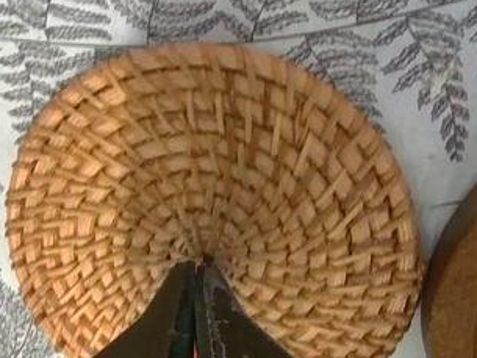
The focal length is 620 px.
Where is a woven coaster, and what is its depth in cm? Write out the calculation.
Location: (196, 152)
Endpoints: (8, 196), (415, 220)
Apparent size = sqrt((415 - 8)^2 + (220 - 196)^2) = 408 px
Real size ≈ 10.1 cm
Depth = focal length * real size / apparent size = 620 * 10.1 / 408 = 15.3 cm
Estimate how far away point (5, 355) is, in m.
0.187
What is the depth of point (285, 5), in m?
0.133
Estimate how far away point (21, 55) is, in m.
0.150
